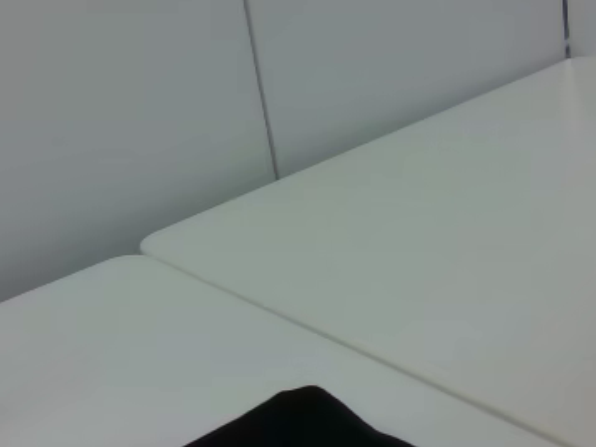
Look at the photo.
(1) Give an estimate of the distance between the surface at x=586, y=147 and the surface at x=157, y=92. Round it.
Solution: ~38 cm
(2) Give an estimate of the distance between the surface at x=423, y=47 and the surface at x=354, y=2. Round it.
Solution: ~11 cm
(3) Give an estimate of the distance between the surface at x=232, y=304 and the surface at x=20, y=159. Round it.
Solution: ~25 cm
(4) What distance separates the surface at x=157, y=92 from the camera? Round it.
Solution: ~91 cm
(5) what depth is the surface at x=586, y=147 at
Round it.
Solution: ~91 cm
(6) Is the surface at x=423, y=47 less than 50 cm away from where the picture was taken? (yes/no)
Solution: no
